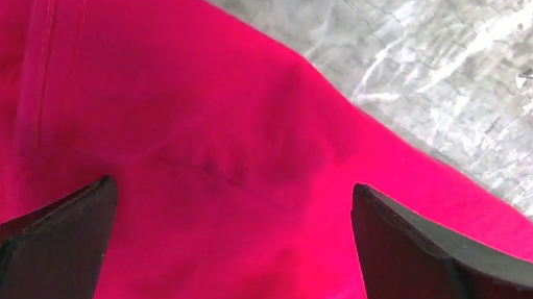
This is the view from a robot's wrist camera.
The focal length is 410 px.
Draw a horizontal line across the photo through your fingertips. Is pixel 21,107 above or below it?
In the photo, pixel 21,107 is above the fingertips.
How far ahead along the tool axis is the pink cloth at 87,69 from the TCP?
That'd be 0.016 meters.
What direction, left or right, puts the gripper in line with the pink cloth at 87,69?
Left, that's it.
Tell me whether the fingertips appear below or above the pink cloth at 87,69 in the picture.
In the picture, the fingertips are below the pink cloth at 87,69.
